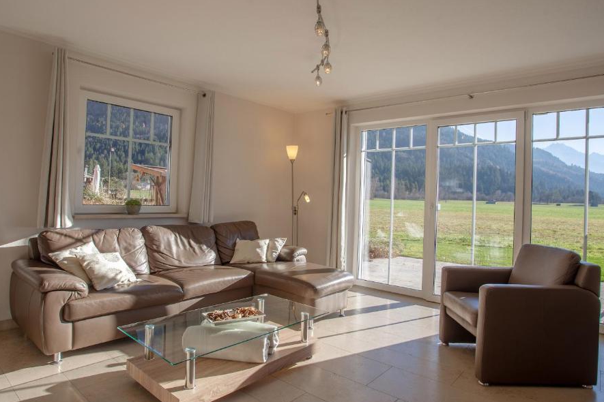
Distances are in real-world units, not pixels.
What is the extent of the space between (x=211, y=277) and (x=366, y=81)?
2.81 metres

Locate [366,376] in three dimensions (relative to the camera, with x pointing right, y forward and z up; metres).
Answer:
(0.45, 2.65, -1.23)

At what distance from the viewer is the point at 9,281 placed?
3322mm

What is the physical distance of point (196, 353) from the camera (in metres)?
2.14

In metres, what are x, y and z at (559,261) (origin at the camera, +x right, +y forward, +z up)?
(1.94, 2.85, -0.45)

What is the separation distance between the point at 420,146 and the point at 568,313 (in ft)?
8.94

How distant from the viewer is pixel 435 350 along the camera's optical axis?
3142 millimetres

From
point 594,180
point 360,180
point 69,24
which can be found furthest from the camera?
point 360,180

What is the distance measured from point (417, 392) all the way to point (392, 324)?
1307 mm

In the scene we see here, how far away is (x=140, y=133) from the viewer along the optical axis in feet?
14.2

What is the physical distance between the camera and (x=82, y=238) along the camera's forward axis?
134 inches

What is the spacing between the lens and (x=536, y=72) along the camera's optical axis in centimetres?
386

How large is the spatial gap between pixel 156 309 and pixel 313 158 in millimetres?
3308

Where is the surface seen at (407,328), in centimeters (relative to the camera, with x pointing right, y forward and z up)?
(102, 365, -123)

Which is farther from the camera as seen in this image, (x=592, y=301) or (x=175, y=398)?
(x=592, y=301)

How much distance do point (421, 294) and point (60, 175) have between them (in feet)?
13.6

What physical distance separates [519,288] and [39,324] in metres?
3.32

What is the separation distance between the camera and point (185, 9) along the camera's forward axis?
9.34 ft

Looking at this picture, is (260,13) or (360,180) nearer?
(260,13)

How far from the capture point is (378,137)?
525 cm

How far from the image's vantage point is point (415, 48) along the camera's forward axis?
3.41 metres

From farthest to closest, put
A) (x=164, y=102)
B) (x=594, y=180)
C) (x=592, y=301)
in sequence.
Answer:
1. (x=164, y=102)
2. (x=594, y=180)
3. (x=592, y=301)

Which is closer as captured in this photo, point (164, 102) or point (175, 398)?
point (175, 398)
